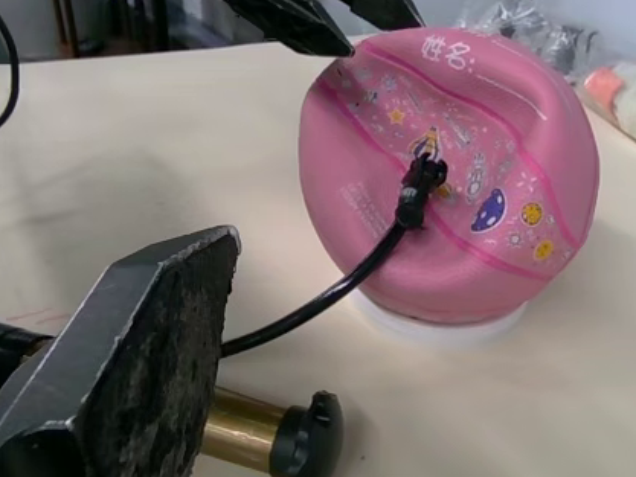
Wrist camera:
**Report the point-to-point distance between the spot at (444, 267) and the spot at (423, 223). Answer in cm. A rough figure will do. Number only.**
3

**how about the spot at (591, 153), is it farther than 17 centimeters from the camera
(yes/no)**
Yes.

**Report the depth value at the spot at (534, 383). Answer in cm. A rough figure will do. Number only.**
30

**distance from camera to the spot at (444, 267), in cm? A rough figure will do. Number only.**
27

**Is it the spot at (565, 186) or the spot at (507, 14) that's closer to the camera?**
spot at (565, 186)

